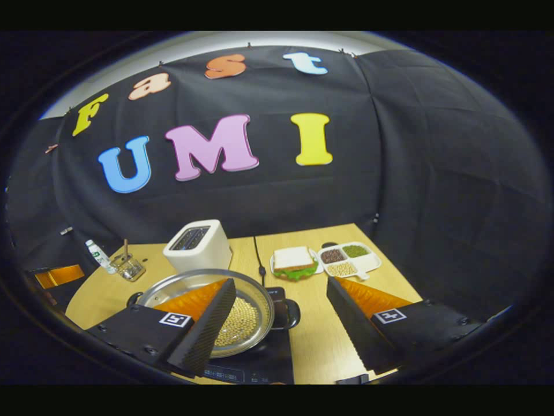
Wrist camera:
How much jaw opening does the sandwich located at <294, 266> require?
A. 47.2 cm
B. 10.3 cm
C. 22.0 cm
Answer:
B
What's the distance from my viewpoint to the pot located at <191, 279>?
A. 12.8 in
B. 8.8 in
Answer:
A
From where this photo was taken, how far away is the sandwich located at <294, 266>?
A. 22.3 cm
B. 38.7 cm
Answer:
B
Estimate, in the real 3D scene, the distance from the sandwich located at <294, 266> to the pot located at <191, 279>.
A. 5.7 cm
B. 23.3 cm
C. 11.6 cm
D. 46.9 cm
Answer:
B
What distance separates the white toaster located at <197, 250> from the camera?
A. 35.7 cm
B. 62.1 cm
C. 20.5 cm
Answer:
A
